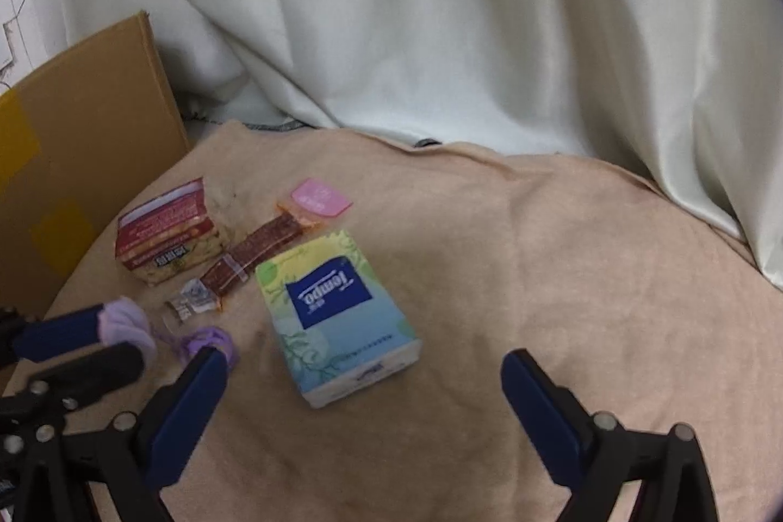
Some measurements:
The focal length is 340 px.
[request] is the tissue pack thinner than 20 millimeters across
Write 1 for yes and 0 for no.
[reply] 0
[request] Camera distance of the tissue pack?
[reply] around 133 millimeters
